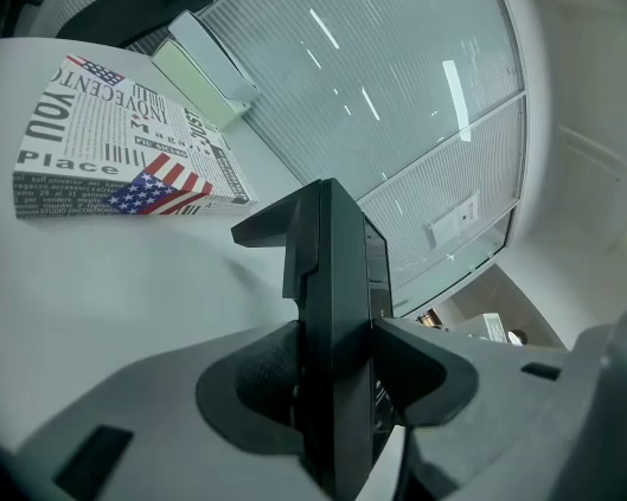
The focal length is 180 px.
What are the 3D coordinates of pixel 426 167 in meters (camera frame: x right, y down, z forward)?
(0.613, -0.454, 0.805)

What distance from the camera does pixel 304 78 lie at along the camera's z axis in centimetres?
50.0

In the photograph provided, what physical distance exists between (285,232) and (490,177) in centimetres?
161.1

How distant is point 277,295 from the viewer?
0.762 feet

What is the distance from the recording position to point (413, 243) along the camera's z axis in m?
1.194

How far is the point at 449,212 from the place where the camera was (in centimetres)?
105.8

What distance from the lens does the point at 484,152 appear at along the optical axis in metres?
0.759

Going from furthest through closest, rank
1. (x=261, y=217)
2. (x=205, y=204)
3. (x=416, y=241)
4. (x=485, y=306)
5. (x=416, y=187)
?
1. (x=485, y=306)
2. (x=416, y=241)
3. (x=416, y=187)
4. (x=205, y=204)
5. (x=261, y=217)

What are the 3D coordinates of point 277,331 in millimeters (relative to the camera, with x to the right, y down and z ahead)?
(-20, 44, 94)

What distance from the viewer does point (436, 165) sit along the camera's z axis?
803 mm

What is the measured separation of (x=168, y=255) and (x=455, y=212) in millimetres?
1519

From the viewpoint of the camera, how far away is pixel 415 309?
2.108 metres

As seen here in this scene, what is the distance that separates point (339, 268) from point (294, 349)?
0.180 feet

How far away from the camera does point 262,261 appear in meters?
0.246

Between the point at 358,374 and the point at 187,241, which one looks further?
the point at 187,241

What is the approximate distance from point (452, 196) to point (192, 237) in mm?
1359

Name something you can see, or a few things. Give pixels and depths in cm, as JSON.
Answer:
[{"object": "telephone", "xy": [336, 348], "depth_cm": 9.4}]

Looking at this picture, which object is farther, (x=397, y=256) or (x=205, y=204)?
(x=397, y=256)
